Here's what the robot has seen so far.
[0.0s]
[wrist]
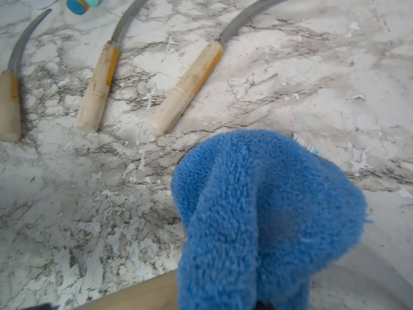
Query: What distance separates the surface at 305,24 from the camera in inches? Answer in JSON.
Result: {"answer_in": 8.3}
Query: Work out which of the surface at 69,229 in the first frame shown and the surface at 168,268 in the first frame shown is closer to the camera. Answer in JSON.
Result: {"answer": "surface at 168,268 in the first frame shown"}
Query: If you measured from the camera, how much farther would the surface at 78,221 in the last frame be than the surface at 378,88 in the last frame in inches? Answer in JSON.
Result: {"answer_in": 2.1}
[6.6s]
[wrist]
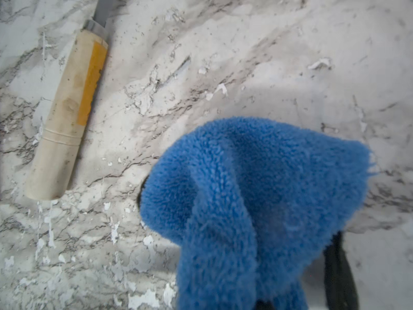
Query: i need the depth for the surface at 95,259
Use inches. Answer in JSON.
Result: {"answer_in": 5.8}
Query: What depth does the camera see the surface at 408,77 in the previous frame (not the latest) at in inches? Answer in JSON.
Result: {"answer_in": 6.2}
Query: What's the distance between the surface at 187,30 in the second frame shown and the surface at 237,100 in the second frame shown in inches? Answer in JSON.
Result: {"answer_in": 2.6}
